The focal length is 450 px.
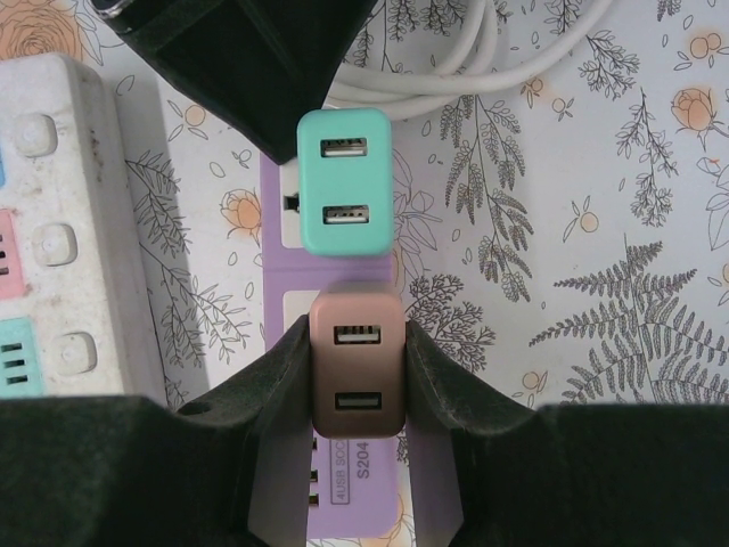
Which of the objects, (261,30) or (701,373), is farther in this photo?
(701,373)

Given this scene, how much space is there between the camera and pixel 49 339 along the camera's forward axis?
16.9 centimetres

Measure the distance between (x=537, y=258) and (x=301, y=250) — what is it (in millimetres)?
103

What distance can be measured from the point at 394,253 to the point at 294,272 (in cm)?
5.0

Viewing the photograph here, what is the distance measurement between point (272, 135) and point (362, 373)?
0.082 meters

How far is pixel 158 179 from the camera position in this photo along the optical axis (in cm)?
19.8

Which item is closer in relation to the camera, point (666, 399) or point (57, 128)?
point (57, 128)

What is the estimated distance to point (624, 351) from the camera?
7.70 inches

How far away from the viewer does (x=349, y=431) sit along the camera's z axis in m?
0.064

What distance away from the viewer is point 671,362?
195mm

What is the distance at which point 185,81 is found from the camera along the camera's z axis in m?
0.103

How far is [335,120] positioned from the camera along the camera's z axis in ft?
0.394

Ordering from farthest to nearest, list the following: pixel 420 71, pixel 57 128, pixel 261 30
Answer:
pixel 420 71, pixel 57 128, pixel 261 30

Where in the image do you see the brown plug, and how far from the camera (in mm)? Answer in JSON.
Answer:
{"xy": [355, 376], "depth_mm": 94}

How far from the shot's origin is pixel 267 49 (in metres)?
0.112

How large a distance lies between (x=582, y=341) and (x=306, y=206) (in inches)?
5.59

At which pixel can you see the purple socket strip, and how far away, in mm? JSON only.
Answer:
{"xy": [276, 199], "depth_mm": 166}

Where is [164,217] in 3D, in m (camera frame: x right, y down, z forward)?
(-0.090, -0.024, 0.198)

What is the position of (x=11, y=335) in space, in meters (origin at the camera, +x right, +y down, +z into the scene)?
(-0.136, 0.024, 0.170)
